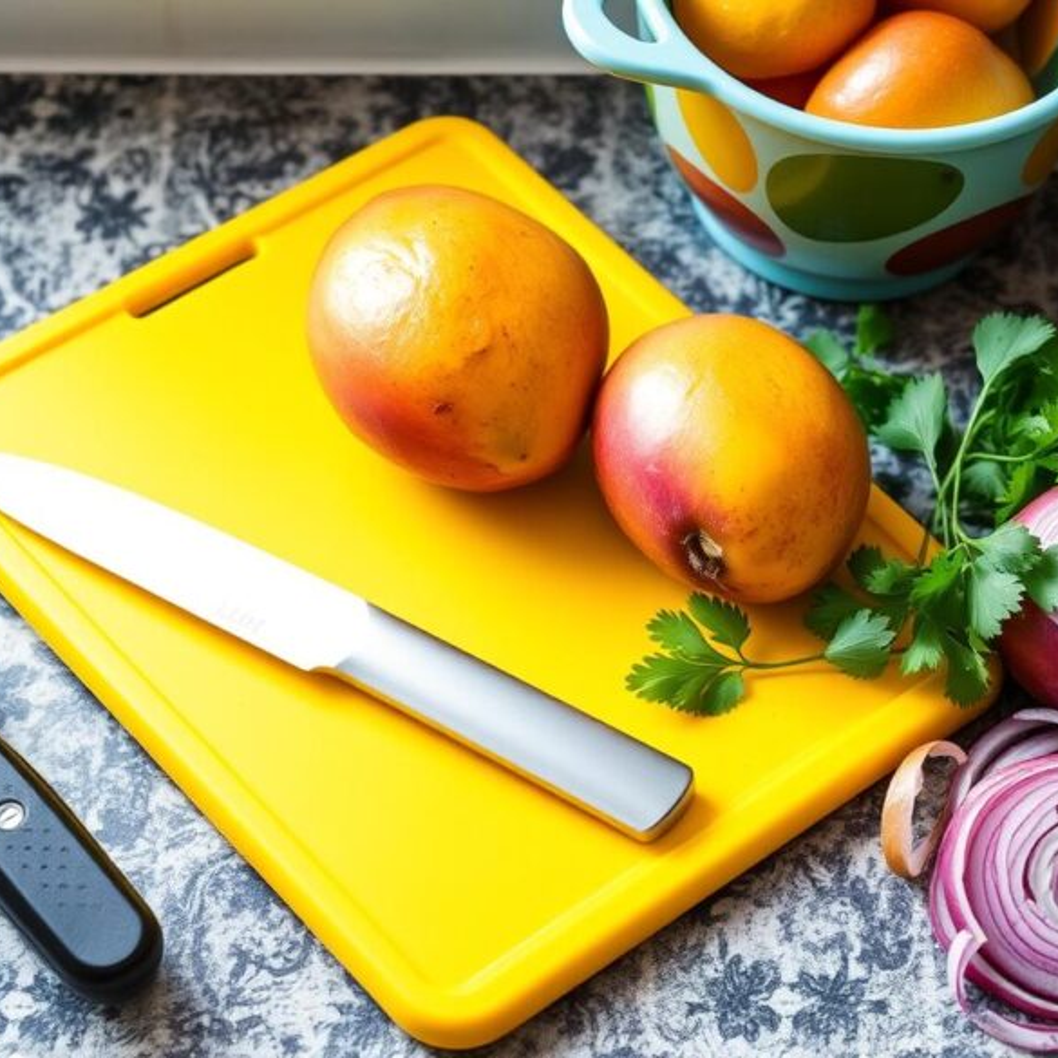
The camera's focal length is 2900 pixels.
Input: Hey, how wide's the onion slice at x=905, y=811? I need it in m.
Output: 0.019 metres
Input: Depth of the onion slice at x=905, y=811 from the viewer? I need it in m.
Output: 0.856 metres
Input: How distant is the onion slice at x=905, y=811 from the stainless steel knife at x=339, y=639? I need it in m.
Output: 0.178 metres
